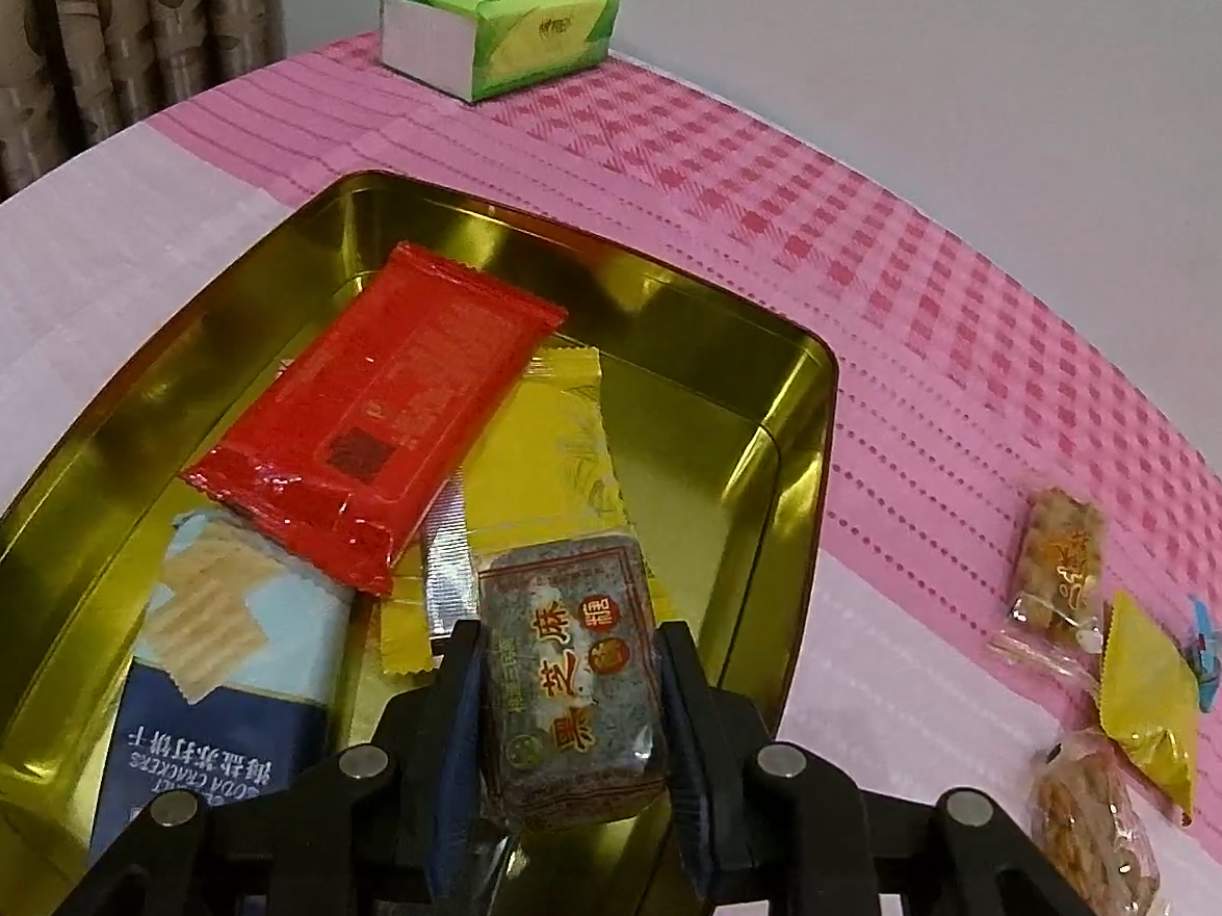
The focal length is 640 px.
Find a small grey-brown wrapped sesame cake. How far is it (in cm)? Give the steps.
Pixel: (574, 676)
Endpoints: (485, 685), (657, 675)
Size in pixels = √((657 - 485)² + (685 - 675)²) = 172 px
True size ≈ 2.9 cm
Depth = focal length × true size / size in pixels = 640 × 2.9 / 172 = 10.8 cm
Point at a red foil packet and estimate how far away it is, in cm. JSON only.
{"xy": [377, 437], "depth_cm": 15.6}
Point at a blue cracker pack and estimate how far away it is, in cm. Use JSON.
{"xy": [221, 686], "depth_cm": 13.0}
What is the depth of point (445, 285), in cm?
19.0
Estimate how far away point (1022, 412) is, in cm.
26.6
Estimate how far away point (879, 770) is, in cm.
16.3
